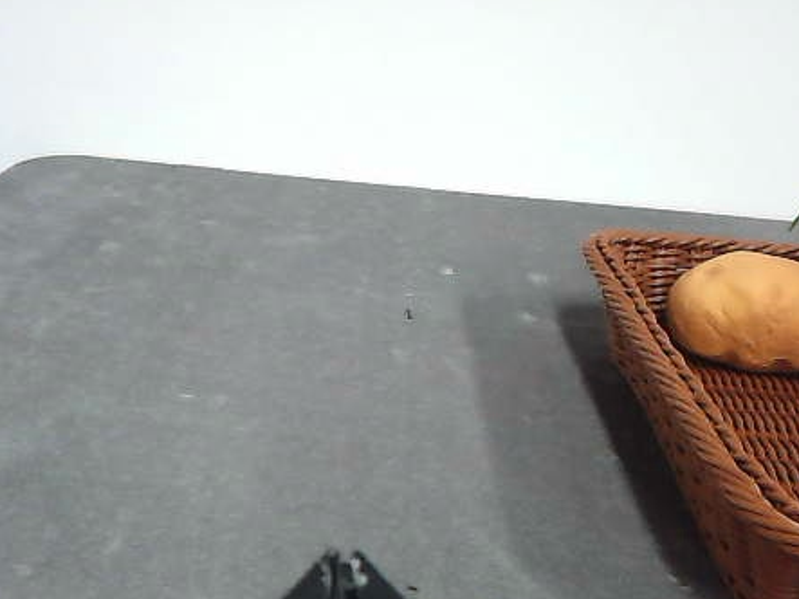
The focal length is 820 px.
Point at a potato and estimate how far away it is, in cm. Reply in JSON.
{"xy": [753, 313], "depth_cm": 41.8}
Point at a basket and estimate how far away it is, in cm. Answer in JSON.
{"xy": [789, 462], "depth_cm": 37.4}
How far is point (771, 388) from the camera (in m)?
0.431
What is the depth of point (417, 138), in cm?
71.1
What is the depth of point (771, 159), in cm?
71.2
